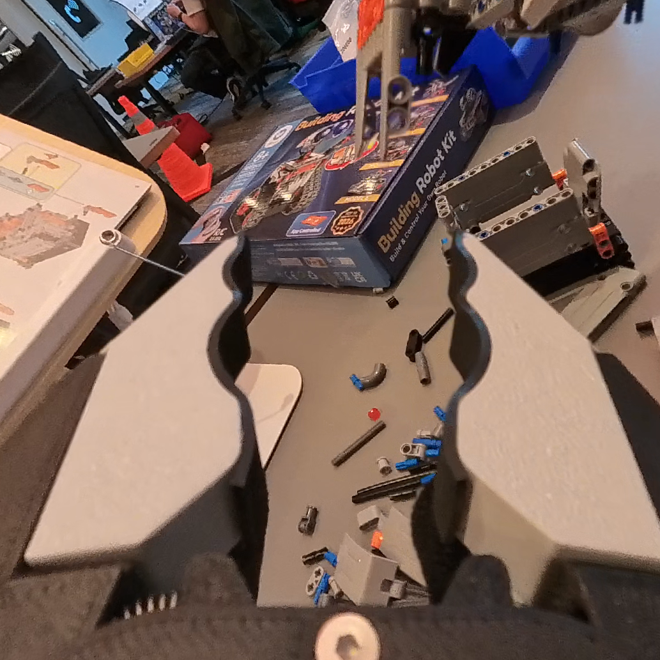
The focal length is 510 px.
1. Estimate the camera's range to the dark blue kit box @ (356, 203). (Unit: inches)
16.6 in
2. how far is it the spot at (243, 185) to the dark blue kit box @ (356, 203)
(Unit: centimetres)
24.8 cm
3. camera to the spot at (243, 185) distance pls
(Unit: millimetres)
621 mm
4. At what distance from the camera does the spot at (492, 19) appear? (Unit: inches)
6.5 in
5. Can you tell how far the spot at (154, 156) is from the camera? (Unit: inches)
64.3 in
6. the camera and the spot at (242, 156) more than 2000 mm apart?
yes
